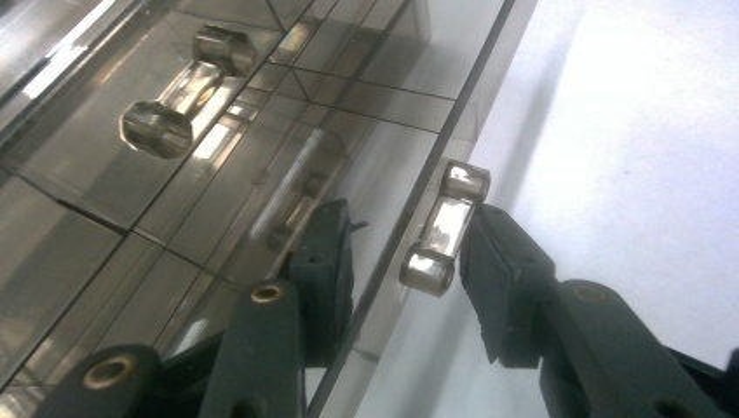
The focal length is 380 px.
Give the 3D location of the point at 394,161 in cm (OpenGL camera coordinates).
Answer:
(1.1, 2.1, -16.9)

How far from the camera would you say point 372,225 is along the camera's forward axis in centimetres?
15.7

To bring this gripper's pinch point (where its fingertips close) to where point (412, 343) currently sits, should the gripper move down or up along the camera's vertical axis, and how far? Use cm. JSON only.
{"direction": "down", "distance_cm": 4.0}

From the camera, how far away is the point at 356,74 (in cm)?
15.0

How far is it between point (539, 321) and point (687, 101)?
14.1cm

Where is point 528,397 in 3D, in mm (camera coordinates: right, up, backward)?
(50, -59, -118)

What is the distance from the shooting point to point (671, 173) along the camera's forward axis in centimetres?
14.0

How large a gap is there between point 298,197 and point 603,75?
0.143 m

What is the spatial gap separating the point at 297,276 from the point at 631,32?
19.2 centimetres

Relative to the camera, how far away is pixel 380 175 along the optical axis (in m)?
0.167

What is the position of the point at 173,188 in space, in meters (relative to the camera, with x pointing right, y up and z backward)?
(-0.051, 0.005, -0.098)

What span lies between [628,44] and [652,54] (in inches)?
0.44

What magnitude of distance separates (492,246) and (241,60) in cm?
7.2

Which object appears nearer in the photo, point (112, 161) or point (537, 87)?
point (112, 161)

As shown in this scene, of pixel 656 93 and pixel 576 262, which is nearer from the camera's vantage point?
pixel 576 262

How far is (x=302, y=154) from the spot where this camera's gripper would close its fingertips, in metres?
0.051

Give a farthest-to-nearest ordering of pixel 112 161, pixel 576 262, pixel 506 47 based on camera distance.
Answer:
pixel 506 47
pixel 576 262
pixel 112 161

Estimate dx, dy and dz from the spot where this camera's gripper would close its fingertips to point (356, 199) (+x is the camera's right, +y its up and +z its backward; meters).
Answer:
(-0.015, 0.012, -0.051)

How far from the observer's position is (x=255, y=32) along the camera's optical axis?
101 millimetres

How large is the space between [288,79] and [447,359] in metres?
0.106

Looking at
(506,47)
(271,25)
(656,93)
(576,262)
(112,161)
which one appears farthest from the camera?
(506,47)

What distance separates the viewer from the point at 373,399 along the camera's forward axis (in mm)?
127

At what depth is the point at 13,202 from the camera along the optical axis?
0.070 m

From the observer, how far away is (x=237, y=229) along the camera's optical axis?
0.124 meters

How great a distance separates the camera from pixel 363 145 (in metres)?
0.174

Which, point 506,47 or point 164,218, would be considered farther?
point 506,47

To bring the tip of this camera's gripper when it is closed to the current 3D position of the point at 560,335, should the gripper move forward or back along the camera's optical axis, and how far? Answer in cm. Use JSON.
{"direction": "back", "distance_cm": 5.1}
